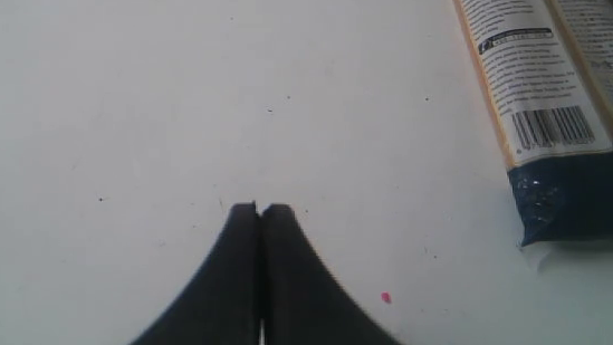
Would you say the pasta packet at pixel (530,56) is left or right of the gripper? My answer: right.
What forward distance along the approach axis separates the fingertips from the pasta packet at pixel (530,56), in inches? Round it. About 8 inches.
